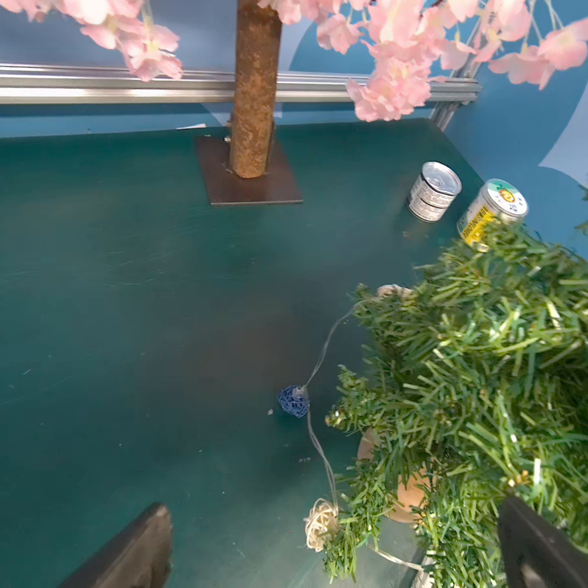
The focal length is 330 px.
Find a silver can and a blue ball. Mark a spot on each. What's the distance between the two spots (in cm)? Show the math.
Silver can: pixel (438, 186), depth ≈ 54.7 cm
Blue ball: pixel (294, 399), depth ≈ 36.1 cm
Difference in the image plane ≈ 36.0 cm
Depth difference = 54.7 − 36.1 = 18.6 cm
Total distance = √(difference in the image plane² + depth difference²) = √(36.0² + 18.6²) = 40.5 cm
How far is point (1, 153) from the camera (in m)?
0.406
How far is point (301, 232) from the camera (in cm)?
48.7
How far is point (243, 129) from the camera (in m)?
0.445
